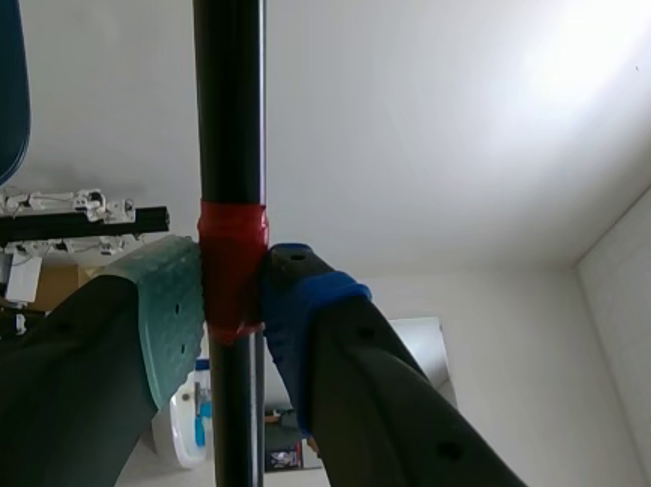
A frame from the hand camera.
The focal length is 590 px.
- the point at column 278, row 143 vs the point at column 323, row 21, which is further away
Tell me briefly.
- The point at column 278, row 143, by depth.
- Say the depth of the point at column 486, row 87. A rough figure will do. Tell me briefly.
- It's 1.7 m away.
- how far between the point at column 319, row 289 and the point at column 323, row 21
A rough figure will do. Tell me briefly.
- About 1.4 m, straight-line.
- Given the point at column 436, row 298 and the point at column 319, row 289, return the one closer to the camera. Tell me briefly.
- It looks like the point at column 319, row 289 is nearer.
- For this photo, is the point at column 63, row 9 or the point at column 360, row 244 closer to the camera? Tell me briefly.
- The point at column 63, row 9 is the nearer one.
